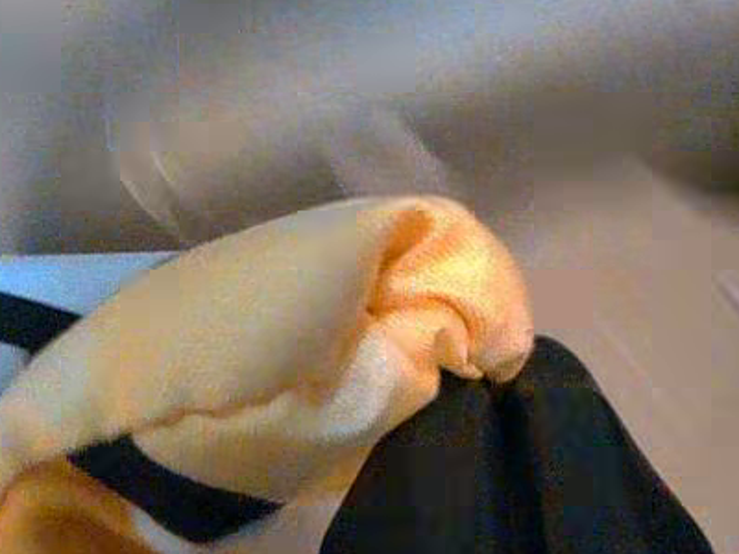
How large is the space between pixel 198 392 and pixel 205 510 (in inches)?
0.65

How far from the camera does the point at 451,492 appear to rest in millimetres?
65

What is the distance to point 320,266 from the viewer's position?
0.076 metres

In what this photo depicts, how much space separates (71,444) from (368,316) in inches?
1.28

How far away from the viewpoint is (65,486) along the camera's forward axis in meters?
0.080

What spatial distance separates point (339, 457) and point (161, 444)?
0.057 ft

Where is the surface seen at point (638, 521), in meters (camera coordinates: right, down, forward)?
(0.024, 0.022, 0.064)

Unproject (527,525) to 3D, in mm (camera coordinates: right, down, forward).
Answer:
(15, 23, 69)

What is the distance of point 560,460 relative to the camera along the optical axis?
0.068 metres

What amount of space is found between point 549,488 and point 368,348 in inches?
0.85

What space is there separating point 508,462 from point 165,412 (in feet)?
0.112

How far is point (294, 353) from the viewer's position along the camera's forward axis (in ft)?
0.233

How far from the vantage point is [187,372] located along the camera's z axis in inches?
2.87

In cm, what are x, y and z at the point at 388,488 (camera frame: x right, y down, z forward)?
(0.2, 1.9, 6.7)

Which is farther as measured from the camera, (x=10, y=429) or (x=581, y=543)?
(x=10, y=429)

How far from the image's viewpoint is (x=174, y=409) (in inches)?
2.87

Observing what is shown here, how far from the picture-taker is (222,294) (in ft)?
0.257

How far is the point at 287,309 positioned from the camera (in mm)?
73

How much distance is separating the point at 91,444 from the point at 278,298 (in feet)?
0.077
